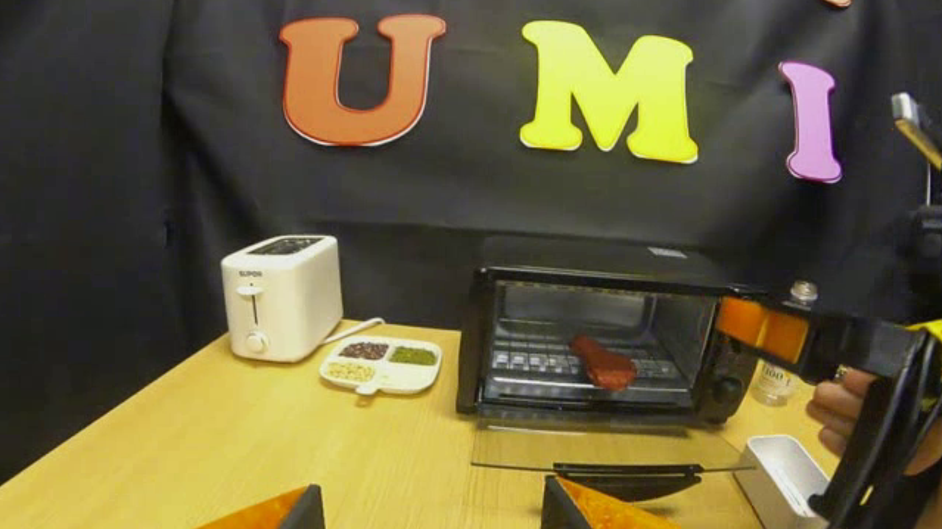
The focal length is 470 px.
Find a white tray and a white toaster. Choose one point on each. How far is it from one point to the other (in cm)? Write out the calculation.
White tray: pixel (403, 379), depth ≈ 57.5 cm
White toaster: pixel (285, 271), depth ≈ 56.6 cm
Gap in the image plane ≈ 21.2 cm
Depth gap = 57.5 − 56.6 = 0.9 cm
Total distance = √(gap in the image plane² + depth gap²) = √(21.2² + 0.9²) = 21.2 cm
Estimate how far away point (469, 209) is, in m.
0.798
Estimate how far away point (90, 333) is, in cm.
64.9
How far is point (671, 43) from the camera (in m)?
0.702
